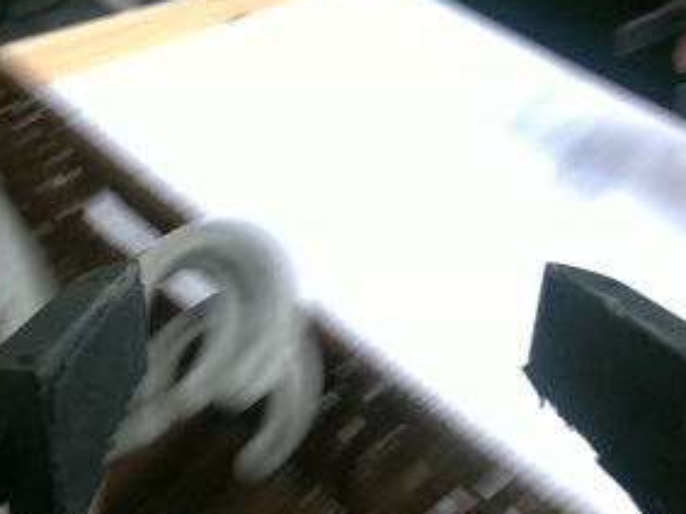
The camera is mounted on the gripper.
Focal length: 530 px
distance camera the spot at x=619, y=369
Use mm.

roughly 81 mm

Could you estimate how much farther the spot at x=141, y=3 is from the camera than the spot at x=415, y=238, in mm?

roughly 1523 mm

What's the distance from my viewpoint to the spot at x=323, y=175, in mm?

roughly 415 mm

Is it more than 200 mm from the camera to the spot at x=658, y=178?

yes

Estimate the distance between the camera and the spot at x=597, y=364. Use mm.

roughly 85 mm

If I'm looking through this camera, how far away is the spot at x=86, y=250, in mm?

roughly 250 mm

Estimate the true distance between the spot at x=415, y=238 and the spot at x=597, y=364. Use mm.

roughly 312 mm

